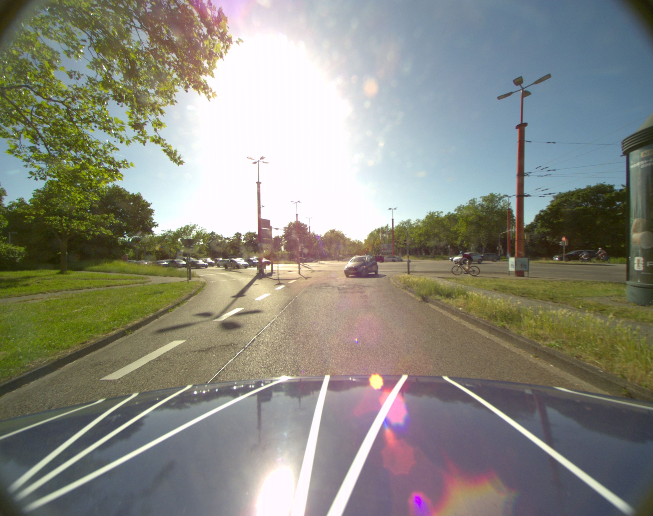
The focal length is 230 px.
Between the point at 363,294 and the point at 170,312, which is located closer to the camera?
the point at 170,312

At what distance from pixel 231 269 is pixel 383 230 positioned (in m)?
49.5

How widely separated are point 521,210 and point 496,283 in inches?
258

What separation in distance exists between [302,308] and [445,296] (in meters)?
4.69

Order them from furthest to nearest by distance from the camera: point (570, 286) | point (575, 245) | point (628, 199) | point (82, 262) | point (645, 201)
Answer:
1. point (575, 245)
2. point (82, 262)
3. point (570, 286)
4. point (628, 199)
5. point (645, 201)

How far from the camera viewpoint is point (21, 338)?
4827 millimetres

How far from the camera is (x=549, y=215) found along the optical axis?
45.9 metres

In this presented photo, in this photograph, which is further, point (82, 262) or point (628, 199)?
point (82, 262)

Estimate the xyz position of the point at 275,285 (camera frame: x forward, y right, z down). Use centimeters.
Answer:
(1439, -325, 154)

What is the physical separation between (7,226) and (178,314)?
556 inches

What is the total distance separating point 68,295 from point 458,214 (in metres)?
90.7

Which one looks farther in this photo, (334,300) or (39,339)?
(334,300)

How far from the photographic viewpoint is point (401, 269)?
2581cm

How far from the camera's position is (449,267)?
1081 inches

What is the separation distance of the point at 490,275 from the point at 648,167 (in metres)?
12.9

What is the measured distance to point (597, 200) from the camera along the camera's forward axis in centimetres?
4306

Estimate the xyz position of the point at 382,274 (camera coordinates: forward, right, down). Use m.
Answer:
(19.70, 4.71, 1.21)

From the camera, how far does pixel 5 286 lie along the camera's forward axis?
12.5 m

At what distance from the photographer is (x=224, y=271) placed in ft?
97.4

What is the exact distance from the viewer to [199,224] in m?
63.9

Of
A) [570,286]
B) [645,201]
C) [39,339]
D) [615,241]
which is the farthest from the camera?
[615,241]

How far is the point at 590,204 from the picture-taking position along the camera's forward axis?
141 feet

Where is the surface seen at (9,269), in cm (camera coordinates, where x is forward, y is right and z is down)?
(1911, -2651, 78)
